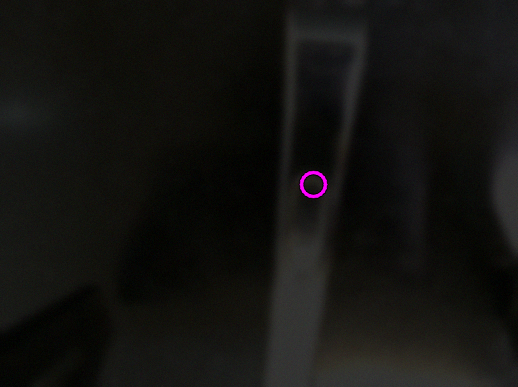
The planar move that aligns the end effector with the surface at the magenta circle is 0.1 in right and 1.1 in up.
